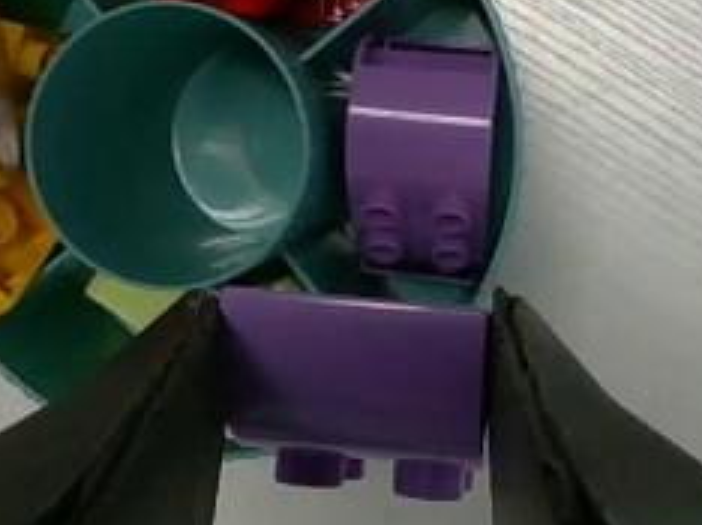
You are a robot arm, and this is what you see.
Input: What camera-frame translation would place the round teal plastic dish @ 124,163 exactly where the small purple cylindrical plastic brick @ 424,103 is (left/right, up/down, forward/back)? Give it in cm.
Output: 7 centimetres to the right, 1 centimetre up, 4 centimetres back
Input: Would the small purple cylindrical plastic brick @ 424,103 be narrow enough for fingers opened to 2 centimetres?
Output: no
